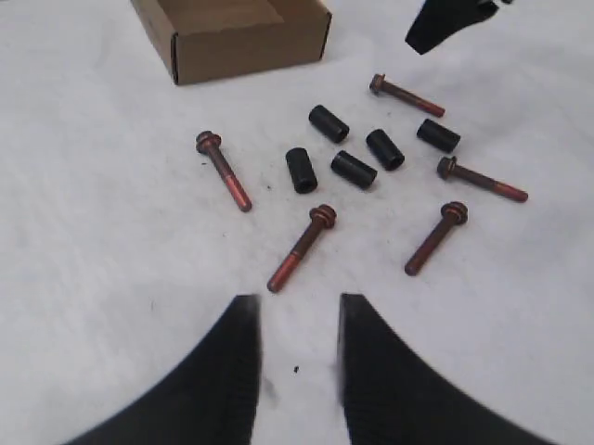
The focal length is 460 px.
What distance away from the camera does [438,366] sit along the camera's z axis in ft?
0.879

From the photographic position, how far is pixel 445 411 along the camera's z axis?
6.9 centimetres

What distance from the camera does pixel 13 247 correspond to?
27.6cm

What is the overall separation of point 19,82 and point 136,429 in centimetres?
37.8

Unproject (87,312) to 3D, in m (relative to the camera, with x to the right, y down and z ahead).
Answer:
(-0.117, 0.061, 0.257)

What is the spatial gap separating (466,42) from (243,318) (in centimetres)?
47.3

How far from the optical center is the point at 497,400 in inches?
10.27

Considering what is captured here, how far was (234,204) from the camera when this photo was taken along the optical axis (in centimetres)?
31.9

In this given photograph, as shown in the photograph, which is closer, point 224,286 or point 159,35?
point 224,286

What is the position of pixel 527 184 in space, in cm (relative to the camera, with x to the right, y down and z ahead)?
(18.5, -1.4, 37.2)

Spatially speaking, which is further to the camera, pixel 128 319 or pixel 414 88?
pixel 414 88

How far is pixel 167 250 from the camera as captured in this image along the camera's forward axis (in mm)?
289

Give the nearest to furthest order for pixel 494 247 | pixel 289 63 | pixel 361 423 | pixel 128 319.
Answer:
1. pixel 361 423
2. pixel 128 319
3. pixel 494 247
4. pixel 289 63

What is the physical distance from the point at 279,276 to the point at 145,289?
0.079 m

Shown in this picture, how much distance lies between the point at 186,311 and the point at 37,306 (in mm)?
80

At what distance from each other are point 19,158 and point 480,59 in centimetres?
42.3

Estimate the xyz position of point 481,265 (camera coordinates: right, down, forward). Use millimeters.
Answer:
(126, 43, 317)

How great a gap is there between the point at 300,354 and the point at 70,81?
0.282 m

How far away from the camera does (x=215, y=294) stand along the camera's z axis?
0.275 m

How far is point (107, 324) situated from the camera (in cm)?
25.5

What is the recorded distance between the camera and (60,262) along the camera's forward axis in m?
0.274

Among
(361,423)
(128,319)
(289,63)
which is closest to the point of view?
(361,423)

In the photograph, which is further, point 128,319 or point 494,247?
point 494,247
